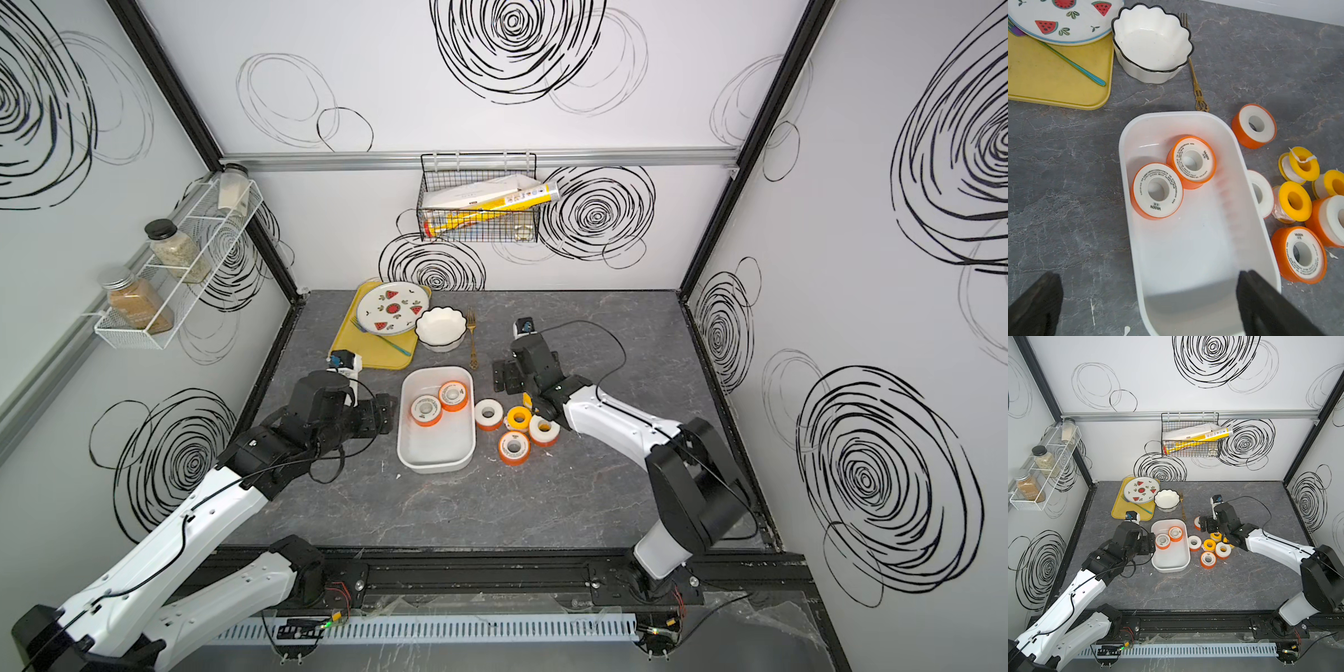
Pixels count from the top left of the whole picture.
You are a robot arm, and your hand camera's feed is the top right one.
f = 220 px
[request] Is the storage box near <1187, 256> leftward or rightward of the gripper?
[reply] Right, no doubt.
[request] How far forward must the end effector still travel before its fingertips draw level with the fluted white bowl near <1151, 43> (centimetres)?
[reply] About 39.3 cm, forward only.
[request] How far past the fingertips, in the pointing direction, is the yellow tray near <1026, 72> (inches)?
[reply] 11.7 in forward.
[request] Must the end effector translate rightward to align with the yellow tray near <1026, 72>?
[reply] No.
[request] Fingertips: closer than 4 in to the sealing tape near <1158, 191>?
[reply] No.
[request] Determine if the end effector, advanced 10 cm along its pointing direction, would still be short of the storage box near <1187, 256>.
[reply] Yes.
